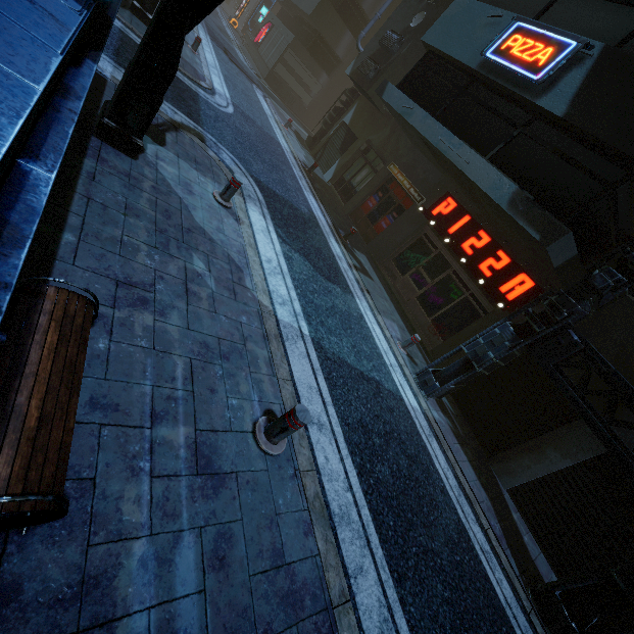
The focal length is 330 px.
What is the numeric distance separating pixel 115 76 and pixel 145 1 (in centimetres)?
603

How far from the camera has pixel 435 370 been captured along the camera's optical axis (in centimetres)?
853

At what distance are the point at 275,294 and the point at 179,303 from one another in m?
2.19

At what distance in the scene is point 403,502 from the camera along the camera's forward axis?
500 centimetres

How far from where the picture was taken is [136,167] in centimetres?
518

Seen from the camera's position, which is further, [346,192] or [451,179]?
[346,192]

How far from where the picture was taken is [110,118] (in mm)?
4803

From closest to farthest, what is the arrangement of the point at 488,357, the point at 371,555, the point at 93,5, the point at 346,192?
the point at 93,5 < the point at 371,555 < the point at 488,357 < the point at 346,192

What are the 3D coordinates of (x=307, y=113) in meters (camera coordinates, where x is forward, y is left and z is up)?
(27.31, 0.79, 17.11)

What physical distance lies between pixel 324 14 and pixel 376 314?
24.8 metres

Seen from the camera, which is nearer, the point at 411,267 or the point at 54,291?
the point at 54,291

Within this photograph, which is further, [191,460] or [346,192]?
[346,192]

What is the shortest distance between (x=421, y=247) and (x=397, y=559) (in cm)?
1067

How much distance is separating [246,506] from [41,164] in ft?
10.0

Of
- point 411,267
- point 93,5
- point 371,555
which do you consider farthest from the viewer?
point 411,267

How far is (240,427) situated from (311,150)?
1959 cm

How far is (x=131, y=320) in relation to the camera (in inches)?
134

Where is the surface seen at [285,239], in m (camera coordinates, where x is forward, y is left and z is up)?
(8.02, 0.78, 1.92)

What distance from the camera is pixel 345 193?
54.3ft

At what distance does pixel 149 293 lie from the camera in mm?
3817

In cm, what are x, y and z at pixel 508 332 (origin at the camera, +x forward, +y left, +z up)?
(741, -432, -34)

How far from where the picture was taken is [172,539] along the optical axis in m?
2.51

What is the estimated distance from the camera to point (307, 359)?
5.45 metres
